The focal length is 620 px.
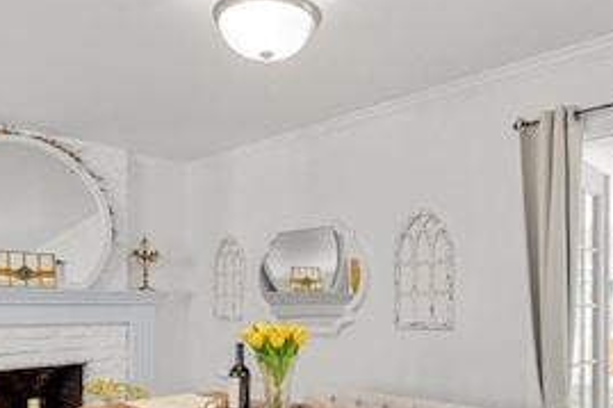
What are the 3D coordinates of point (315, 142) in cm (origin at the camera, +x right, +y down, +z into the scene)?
(8, -40, 455)

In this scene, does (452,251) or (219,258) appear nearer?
(452,251)

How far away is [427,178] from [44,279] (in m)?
2.90

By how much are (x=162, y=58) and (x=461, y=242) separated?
1.88m

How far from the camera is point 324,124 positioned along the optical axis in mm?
4443

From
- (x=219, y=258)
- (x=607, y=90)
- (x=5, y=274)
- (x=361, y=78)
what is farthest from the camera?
(x=219, y=258)

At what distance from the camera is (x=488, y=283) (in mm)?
3350

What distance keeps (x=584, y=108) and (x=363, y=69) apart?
1147mm

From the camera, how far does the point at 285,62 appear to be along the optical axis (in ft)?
11.3

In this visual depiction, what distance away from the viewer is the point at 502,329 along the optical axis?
3.25 m

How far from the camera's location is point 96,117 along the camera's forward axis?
445 centimetres

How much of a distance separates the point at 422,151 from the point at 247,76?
1.11m

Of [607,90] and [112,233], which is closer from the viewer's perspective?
[607,90]

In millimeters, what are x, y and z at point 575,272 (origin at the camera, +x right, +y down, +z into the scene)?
(1341, 350, 2992)

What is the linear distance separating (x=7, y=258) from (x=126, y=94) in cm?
159

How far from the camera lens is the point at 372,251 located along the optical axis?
4.03 metres

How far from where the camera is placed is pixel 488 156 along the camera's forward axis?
3.47 metres

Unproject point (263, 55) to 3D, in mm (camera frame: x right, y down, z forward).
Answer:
(-151, -521, 2434)

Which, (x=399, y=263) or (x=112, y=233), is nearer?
(x=399, y=263)

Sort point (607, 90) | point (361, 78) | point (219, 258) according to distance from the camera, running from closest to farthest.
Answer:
point (607, 90) → point (361, 78) → point (219, 258)

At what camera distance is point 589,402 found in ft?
10.7

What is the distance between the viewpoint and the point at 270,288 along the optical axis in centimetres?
474

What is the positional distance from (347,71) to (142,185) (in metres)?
2.59
